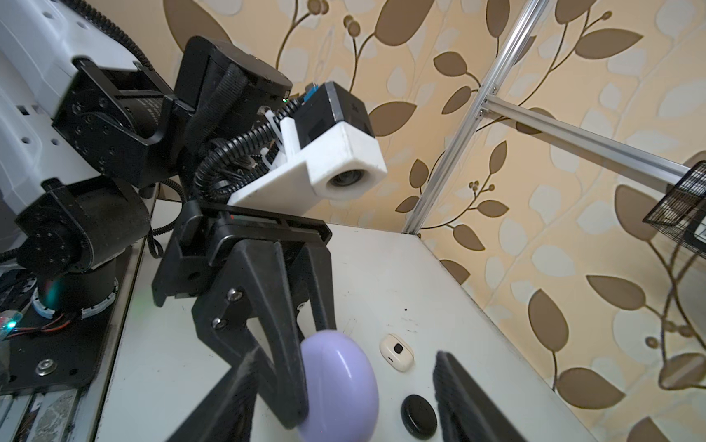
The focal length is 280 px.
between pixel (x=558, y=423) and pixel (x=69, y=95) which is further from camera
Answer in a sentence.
That's pixel (x=558, y=423).
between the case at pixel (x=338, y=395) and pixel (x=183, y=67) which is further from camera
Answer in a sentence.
That's pixel (x=183, y=67).
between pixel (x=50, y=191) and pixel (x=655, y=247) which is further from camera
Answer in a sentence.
That's pixel (x=655, y=247).
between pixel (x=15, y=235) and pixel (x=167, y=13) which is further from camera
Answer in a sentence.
That's pixel (x=167, y=13).
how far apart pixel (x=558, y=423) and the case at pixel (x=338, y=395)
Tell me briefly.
About 58.6 centimeters apart.
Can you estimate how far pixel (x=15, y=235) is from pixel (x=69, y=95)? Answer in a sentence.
It comes to 14.2 centimeters.
